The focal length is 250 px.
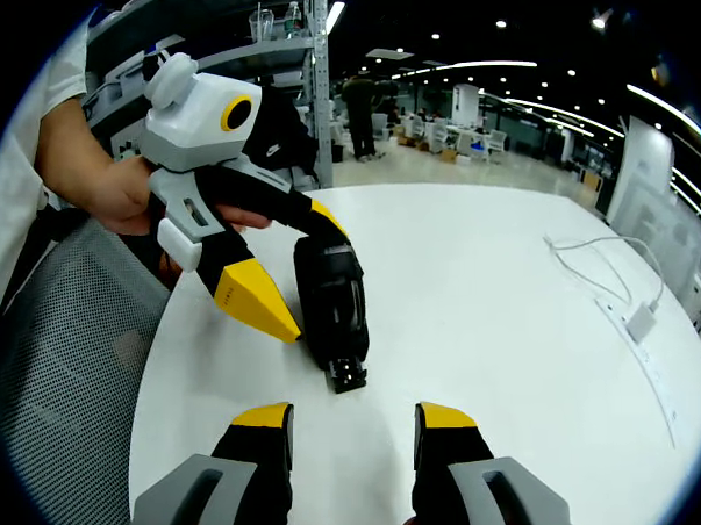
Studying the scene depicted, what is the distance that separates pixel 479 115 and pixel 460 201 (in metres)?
5.322

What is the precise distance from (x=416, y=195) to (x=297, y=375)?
39.6cm

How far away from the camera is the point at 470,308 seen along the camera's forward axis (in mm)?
215

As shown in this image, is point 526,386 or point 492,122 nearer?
point 526,386

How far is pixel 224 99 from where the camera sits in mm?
106

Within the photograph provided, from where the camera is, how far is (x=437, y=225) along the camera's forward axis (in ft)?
1.150

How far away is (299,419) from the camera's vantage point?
14.2cm

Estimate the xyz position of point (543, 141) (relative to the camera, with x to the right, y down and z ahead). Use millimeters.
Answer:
(4311, -2887, 3789)

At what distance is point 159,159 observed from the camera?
4.24 inches

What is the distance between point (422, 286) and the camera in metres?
0.246

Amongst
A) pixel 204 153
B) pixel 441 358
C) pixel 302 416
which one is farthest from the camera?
pixel 441 358

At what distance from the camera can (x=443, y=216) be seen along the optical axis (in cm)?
37.5

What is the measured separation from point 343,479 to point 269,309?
114 millimetres

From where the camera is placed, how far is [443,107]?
4.367 metres

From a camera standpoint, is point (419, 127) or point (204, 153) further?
point (419, 127)

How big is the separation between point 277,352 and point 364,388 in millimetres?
83

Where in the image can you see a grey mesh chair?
[61,336]

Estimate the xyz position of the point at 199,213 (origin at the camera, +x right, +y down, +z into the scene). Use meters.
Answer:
(-0.084, -0.029, 0.118)
